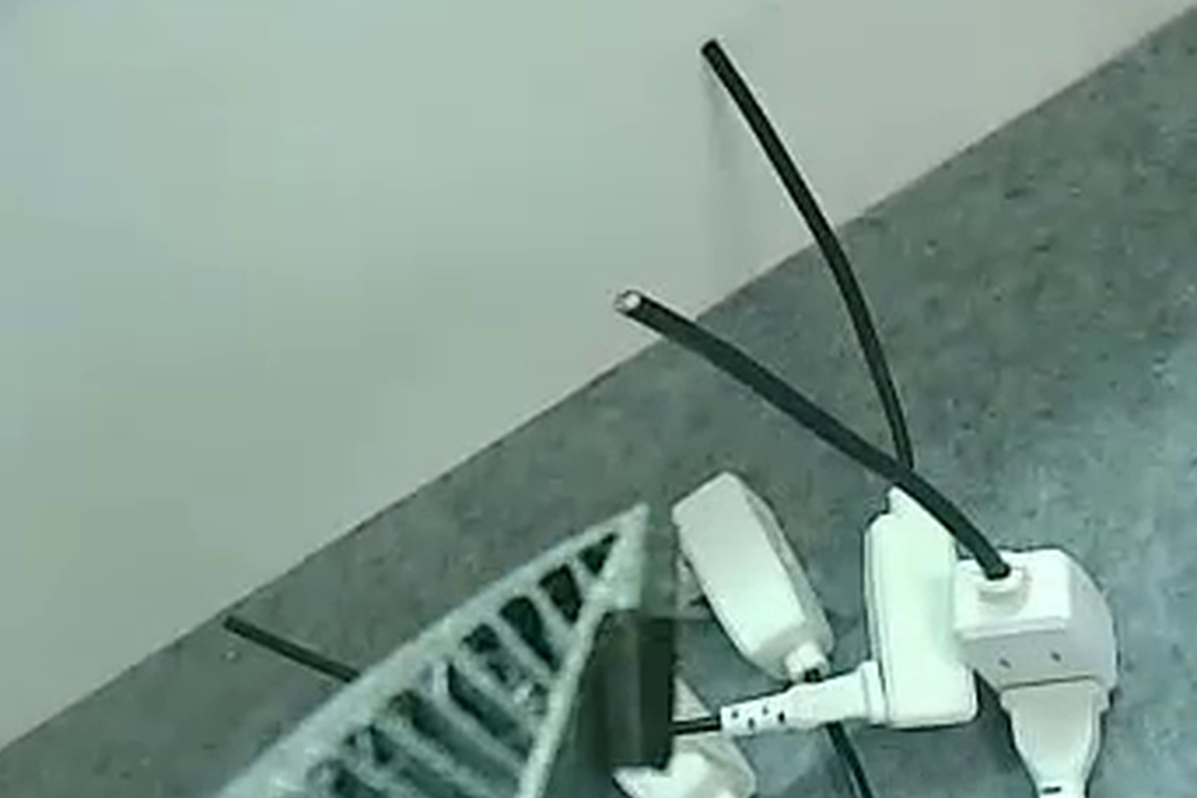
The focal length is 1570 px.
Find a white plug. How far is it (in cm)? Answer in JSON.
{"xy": [733, 544], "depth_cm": 41.4}
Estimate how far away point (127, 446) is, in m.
0.44
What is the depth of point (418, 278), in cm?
43.5
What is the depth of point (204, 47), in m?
0.36
